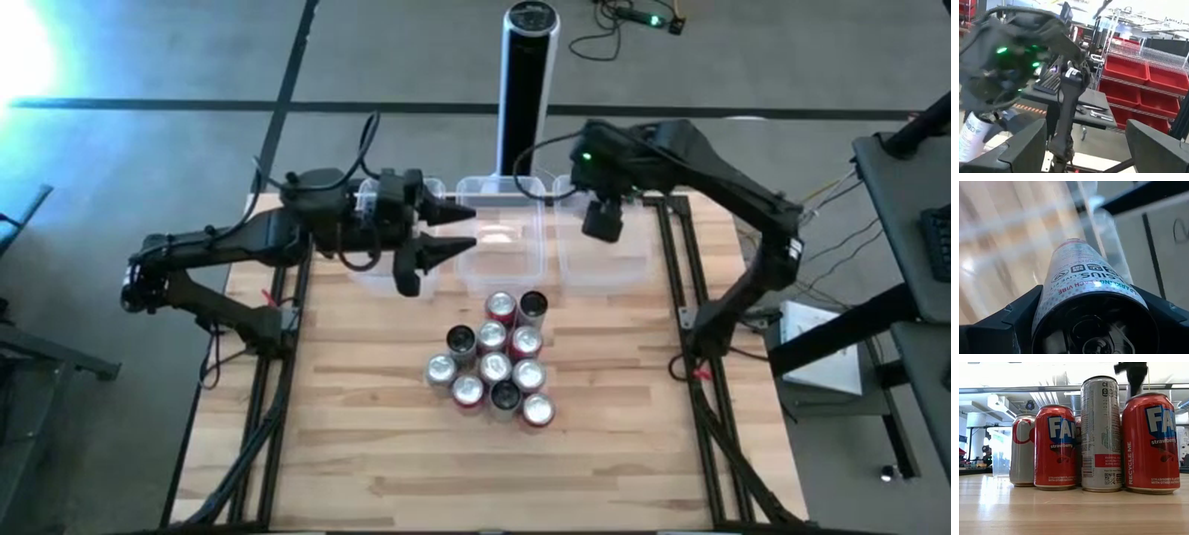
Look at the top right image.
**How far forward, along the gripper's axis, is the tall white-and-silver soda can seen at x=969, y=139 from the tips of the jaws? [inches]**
8.0 in

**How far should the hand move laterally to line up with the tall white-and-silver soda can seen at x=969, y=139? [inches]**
8.3 in to the left

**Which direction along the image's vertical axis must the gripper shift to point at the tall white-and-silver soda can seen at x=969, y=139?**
down

